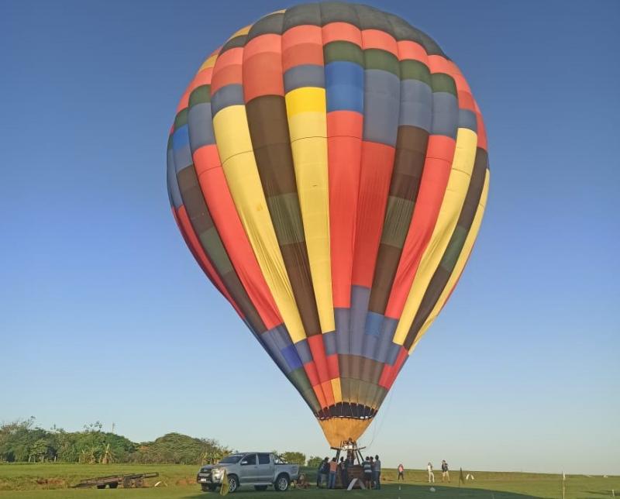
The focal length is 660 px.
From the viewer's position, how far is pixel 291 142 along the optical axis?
27.0m

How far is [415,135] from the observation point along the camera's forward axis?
28.0 meters

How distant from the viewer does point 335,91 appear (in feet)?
89.9

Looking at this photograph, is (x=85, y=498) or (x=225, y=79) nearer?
(x=85, y=498)

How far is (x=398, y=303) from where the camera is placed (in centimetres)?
2741

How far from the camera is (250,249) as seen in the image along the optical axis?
27.8 meters

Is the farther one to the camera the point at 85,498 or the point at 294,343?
the point at 294,343

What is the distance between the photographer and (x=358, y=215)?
88.3 ft

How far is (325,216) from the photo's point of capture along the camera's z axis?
26.7 meters

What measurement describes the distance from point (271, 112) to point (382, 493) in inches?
608

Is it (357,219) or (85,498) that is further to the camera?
(357,219)

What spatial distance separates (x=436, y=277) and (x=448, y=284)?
159cm

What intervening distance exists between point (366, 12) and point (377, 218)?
10620 millimetres

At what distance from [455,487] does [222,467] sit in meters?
10.8

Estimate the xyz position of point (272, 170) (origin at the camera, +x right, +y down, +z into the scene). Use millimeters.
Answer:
(-1550, -3245, 27078)

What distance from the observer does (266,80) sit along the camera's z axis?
1103 inches

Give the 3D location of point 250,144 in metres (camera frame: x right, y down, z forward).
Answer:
(-2.49, -4.41, 27.58)

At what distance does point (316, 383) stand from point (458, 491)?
651 centimetres

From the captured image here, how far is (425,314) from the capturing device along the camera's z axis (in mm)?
29109

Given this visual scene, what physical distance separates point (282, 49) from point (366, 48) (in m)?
3.70

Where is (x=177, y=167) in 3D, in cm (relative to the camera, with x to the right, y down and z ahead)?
(-617, -382, 3064)
